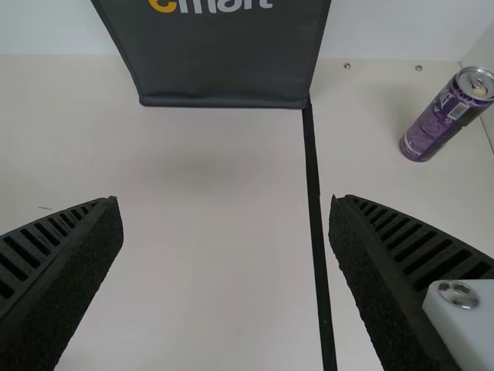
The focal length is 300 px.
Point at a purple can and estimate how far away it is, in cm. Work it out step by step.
Location: (440, 124)
Edge pixels: (433, 99), (462, 127)
Size in pixels = sqrt((462 - 433)^2 + (127 - 99)^2) = 40 px
Real size ≈ 5.4 cm
Depth = focal length * real size / size in pixels = 300 * 5.4 / 40 = 40.5 cm
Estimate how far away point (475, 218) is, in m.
0.46
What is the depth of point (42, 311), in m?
0.07
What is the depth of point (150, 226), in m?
0.44
